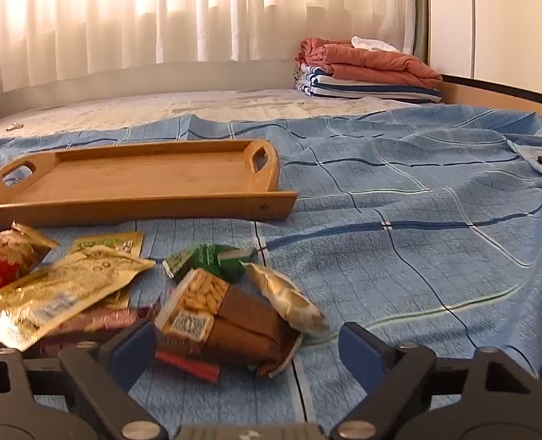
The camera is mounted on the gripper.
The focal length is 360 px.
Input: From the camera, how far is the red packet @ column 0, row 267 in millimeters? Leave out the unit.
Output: 204
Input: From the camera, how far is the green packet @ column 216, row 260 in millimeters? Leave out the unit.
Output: 244
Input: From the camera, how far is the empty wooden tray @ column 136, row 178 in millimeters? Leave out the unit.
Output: 447
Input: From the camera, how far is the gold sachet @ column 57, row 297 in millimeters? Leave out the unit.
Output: 200
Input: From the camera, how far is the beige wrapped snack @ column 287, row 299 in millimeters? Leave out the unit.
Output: 198
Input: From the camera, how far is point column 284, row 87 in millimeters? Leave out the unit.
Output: 1717
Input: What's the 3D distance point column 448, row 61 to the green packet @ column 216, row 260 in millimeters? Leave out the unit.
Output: 1528
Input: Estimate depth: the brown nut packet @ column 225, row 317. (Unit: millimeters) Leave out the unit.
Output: 176
